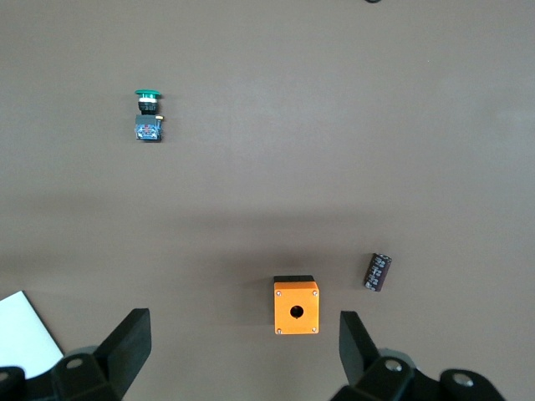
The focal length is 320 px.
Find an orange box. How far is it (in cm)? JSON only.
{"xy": [297, 306], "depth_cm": 54.1}
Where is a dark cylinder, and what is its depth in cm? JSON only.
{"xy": [378, 271], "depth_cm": 55.8}
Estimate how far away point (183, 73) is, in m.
0.532
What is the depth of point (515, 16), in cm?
52.8
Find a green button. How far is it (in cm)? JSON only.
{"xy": [147, 114], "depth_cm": 51.7}
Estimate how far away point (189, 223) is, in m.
0.567
